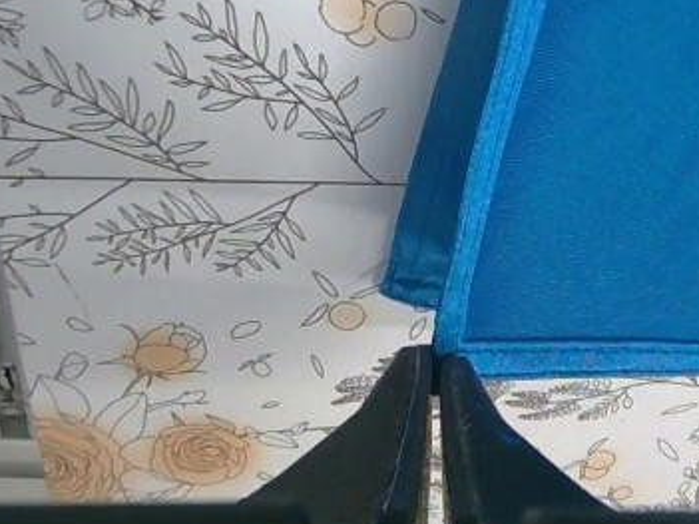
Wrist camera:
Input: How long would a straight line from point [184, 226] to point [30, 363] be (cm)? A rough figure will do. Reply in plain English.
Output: Measured point to point, point [184, 226] and point [30, 363] are 6 cm apart.
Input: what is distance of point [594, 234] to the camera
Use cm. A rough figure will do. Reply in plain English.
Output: The estimated depth of point [594, 234] from the camera is 17 cm.
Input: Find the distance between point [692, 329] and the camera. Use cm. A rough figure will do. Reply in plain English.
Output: Measured from the camera, point [692, 329] is 19 cm away.
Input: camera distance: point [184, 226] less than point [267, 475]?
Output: Yep.
